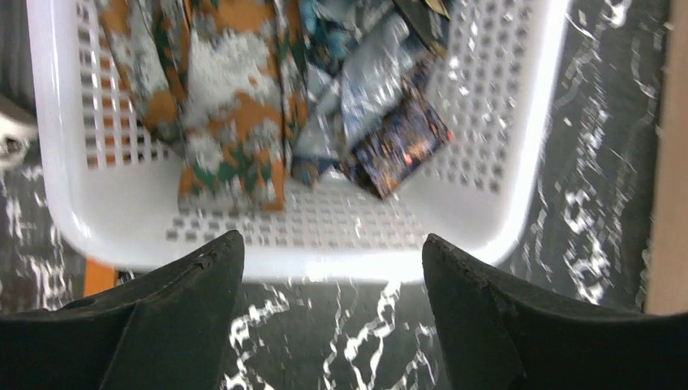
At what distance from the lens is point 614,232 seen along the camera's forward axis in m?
0.355

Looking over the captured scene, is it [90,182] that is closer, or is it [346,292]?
[90,182]

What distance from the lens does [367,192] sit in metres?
0.281

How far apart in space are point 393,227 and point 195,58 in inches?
6.25

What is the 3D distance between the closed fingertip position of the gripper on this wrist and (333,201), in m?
0.114

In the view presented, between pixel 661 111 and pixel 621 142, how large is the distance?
0.158 ft

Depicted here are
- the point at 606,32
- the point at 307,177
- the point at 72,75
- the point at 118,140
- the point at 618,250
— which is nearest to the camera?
the point at 72,75

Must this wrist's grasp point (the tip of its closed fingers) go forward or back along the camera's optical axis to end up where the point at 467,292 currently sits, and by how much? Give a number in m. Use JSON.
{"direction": "back", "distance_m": 0.053}

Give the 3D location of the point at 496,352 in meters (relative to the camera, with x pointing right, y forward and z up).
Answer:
(0.036, 0.080, -0.035)

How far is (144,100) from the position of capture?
0.214 meters

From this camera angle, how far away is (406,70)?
0.730ft

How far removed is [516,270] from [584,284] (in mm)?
85

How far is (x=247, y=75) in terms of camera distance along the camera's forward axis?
203mm

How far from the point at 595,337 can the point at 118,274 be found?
0.309m

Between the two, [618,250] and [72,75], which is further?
[618,250]

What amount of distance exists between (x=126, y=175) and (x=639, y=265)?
482 millimetres

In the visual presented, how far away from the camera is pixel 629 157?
0.340 m

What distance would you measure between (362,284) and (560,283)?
0.686 feet

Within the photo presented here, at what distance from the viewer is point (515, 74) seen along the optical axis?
0.209m

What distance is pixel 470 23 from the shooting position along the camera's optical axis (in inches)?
9.47

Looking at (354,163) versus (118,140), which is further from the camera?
(354,163)

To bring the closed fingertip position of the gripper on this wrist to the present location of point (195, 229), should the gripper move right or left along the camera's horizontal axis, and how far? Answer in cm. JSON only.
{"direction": "left", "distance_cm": 7.9}

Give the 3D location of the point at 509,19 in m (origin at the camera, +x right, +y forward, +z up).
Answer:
(0.106, 0.213, 0.110)

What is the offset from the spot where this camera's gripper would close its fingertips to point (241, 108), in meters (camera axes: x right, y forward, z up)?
(-0.055, 0.058, 0.071)

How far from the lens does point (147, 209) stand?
20.4 centimetres

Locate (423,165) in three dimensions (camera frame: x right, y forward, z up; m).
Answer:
(0.063, 0.261, 0.024)

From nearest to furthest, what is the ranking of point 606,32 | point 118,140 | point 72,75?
point 72,75, point 118,140, point 606,32
